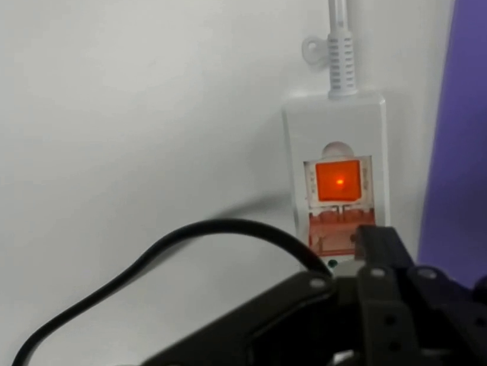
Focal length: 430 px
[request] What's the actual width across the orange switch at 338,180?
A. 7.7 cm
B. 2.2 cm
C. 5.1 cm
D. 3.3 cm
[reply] B
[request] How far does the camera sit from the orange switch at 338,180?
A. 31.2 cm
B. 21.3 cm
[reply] B
